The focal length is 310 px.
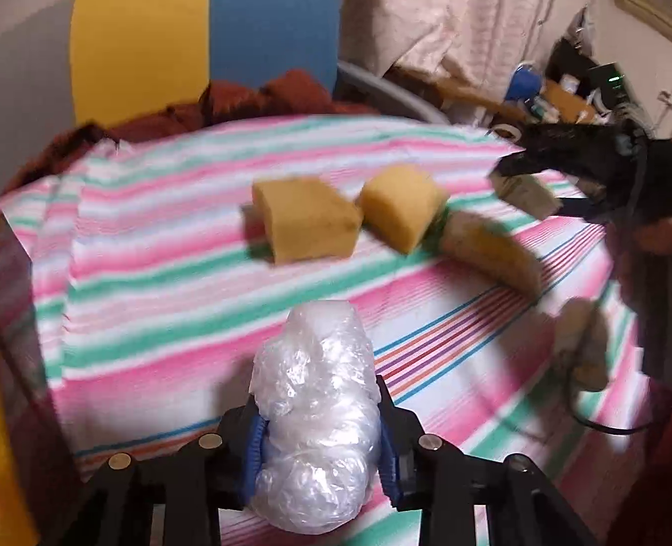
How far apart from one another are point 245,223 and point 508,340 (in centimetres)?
21.5

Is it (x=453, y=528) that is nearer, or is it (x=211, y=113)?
(x=453, y=528)

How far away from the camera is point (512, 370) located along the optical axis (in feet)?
0.588

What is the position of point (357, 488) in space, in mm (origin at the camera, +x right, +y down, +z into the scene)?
(7, 62, 74)

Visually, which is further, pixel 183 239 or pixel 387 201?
pixel 387 201

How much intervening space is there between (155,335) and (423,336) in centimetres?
16.1

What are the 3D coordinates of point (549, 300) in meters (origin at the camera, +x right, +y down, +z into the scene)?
(0.199, 0.021, 0.237)

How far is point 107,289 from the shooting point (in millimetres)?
157

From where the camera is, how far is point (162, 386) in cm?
13.1

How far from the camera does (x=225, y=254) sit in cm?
20.0

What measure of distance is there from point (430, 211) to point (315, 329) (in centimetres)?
17.0

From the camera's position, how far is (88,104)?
0.516m

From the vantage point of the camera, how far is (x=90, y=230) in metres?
0.181

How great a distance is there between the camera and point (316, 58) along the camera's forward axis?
29.37 inches

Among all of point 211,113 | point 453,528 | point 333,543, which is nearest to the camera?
point 453,528

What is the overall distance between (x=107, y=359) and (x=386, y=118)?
1.431ft

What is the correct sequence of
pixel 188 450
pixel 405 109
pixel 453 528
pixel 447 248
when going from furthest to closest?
pixel 405 109, pixel 447 248, pixel 188 450, pixel 453 528

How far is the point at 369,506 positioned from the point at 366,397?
68 millimetres

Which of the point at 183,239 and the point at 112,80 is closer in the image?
the point at 183,239

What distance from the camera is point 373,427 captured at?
0.088 metres

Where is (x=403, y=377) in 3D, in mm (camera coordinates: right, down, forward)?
(39, 58, 164)

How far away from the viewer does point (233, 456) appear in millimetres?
70

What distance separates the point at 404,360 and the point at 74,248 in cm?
24.2
